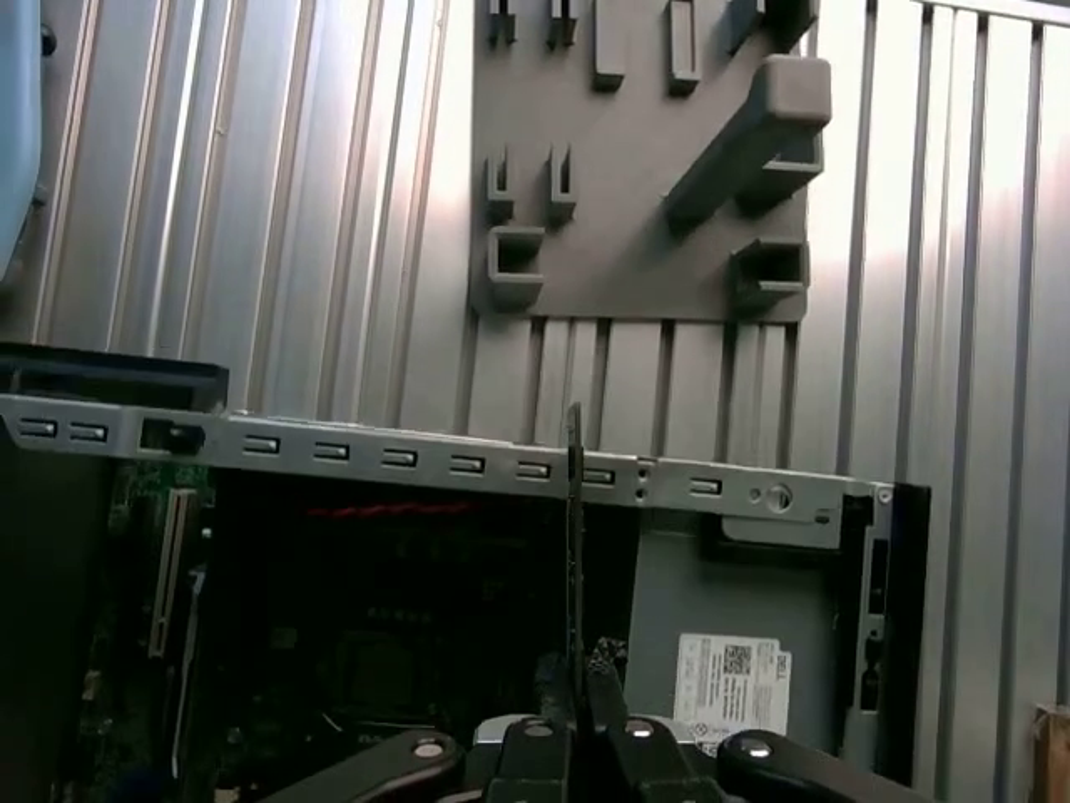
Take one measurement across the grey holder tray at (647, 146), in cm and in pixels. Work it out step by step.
True span ≈ 20.1 cm
Opposite edges: (474, 155), (822, 162)
Span in pixels = √((822 − 474)² + (162 − 155)²) = 348 px
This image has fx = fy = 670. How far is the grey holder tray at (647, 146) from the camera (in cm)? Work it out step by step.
Depth = focal length × true span ÷ span in pixels = 670 × 20.1 ÷ 348 = 38.7 cm
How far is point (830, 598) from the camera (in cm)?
24.3
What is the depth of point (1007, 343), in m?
0.426
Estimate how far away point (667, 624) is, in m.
0.237
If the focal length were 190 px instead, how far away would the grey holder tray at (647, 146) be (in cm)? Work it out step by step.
Depth = focal length × true span ÷ span in pixels = 190 × 20.1 ÷ 348 = 11.0 cm
